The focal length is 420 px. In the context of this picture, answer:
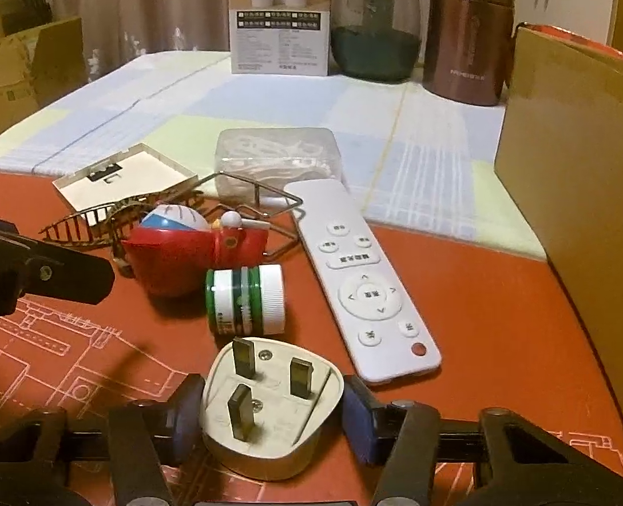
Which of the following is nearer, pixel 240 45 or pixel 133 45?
pixel 240 45

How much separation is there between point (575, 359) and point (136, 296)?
23.2 centimetres

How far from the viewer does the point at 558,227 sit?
237mm

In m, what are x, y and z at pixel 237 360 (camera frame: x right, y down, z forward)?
(-0.024, 0.035, 0.136)

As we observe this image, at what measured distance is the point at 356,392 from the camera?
0.377 feet

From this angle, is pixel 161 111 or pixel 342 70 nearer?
pixel 161 111

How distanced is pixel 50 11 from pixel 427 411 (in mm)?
2122

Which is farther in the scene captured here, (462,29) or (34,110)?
(34,110)

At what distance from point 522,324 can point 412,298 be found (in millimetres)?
63

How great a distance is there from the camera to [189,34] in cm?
143.9

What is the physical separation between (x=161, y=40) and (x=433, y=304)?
1.673 metres

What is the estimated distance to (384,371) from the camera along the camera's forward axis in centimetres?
17.1

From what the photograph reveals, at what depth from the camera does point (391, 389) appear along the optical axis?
0.566 ft

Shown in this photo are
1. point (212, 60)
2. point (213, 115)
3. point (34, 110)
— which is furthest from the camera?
point (34, 110)

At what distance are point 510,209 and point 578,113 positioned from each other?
105mm

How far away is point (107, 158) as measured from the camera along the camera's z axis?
319 mm

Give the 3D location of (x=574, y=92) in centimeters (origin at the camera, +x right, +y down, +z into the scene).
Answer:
(15.6, -9.6, 20.5)

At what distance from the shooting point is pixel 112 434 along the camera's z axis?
74 mm

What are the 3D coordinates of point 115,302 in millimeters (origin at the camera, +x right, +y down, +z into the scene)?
(-101, 25, 204)

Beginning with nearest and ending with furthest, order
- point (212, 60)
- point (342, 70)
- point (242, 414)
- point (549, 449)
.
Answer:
point (549, 449)
point (242, 414)
point (342, 70)
point (212, 60)

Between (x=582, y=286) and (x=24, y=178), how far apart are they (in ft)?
1.412

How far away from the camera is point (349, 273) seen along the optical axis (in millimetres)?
212

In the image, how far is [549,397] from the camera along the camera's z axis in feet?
0.554
